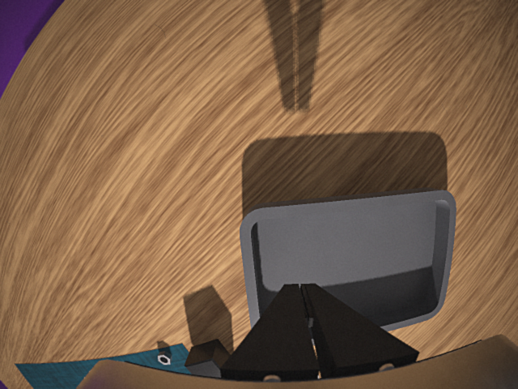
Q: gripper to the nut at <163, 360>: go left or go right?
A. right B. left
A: B
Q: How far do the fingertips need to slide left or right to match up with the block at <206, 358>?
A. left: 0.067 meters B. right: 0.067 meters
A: A
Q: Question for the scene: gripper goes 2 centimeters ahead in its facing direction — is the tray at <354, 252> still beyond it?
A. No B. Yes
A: B
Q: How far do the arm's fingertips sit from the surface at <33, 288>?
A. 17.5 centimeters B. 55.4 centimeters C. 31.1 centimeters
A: C
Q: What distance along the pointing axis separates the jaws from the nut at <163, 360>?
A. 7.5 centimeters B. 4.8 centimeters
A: B
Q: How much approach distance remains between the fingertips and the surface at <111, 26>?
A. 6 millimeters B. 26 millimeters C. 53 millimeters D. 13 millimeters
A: C
